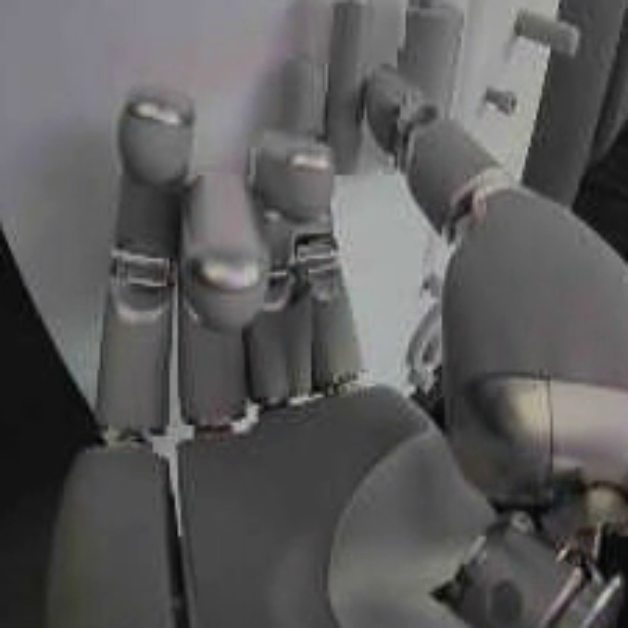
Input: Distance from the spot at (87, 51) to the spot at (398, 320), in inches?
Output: roughly 9.5 in
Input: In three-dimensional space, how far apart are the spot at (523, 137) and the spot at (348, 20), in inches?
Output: roughly 10.2 in
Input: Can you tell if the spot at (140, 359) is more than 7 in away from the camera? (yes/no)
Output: no
